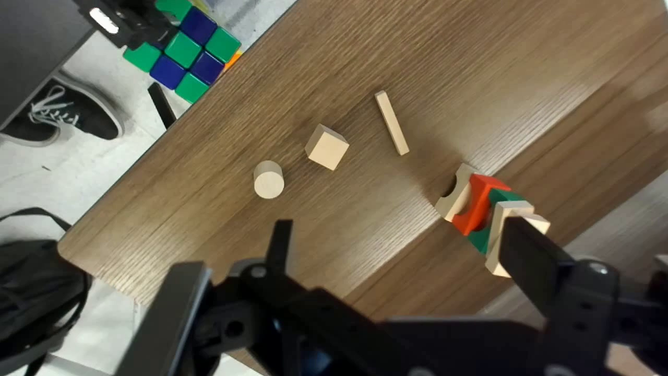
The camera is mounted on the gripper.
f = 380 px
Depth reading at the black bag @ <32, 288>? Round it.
around 96 cm
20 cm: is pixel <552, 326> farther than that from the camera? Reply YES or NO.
NO
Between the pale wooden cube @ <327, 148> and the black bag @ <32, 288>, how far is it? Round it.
around 100 cm
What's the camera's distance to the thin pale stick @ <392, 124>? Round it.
around 39 cm
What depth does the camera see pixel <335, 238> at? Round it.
around 44 cm
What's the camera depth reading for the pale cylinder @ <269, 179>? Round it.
around 37 cm
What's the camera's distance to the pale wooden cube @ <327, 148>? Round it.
around 37 cm
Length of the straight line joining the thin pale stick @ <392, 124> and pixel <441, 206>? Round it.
around 12 cm
